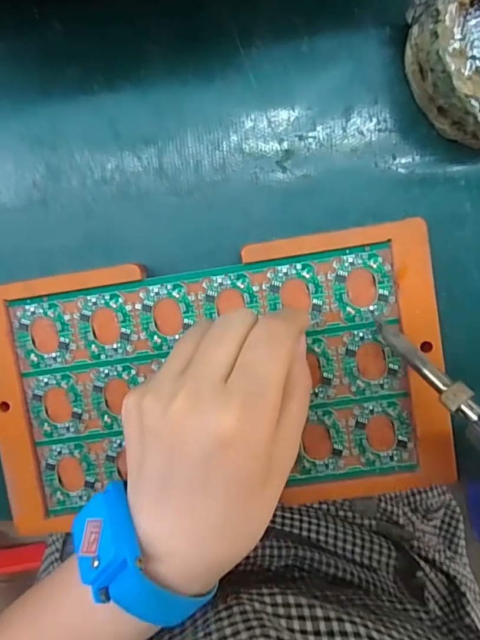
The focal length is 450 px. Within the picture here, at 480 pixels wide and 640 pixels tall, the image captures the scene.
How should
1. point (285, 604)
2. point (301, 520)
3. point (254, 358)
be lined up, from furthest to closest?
point (301, 520) → point (285, 604) → point (254, 358)

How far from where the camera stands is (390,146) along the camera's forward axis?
23.7 cm

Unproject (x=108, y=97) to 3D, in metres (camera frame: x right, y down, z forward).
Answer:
(-0.070, -0.119, 0.236)

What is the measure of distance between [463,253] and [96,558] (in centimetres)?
22.7

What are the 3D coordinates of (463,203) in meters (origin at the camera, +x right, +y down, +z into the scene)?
(0.117, -0.062, 0.239)

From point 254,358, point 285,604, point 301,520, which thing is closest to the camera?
point 254,358

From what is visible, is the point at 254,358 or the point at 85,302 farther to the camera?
the point at 85,302

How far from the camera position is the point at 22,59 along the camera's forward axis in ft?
0.775

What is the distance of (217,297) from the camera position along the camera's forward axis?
24.0 centimetres

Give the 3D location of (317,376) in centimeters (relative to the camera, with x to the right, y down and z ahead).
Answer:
(4.1, 3.0, 24.3)

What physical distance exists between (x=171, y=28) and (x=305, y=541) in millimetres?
353

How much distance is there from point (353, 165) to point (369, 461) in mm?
158

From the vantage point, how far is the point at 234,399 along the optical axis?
0.164m

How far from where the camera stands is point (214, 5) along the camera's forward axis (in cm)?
22.7

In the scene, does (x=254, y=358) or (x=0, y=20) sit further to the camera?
(x=0, y=20)

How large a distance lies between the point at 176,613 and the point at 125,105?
0.799ft

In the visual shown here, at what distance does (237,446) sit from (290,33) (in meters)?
0.206

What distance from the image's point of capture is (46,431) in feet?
0.821

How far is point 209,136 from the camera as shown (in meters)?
0.240

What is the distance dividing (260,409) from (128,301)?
0.108m

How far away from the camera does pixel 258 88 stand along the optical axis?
23.5 cm

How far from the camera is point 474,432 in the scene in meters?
0.193

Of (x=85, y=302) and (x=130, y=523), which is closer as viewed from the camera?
(x=130, y=523)
